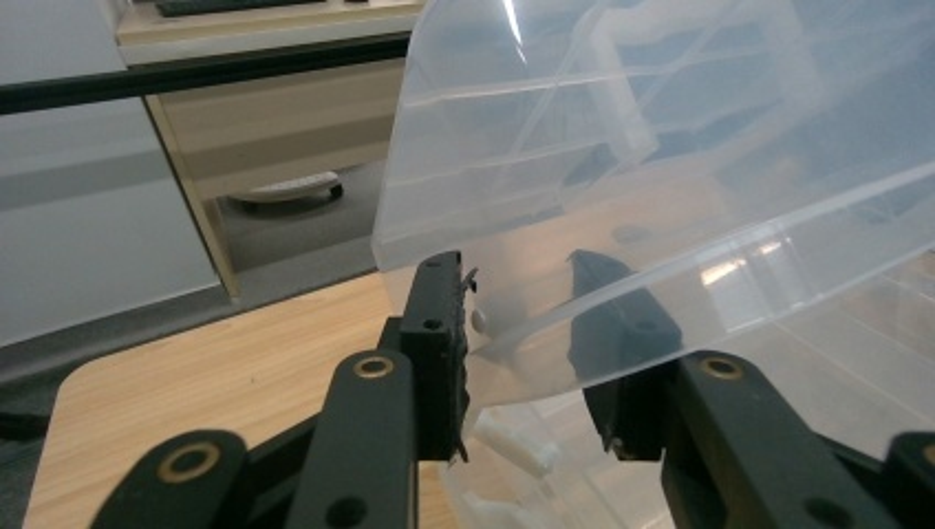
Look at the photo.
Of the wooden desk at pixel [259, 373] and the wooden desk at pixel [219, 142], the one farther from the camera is the wooden desk at pixel [219, 142].
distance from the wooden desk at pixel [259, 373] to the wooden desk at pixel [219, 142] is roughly 1040 mm
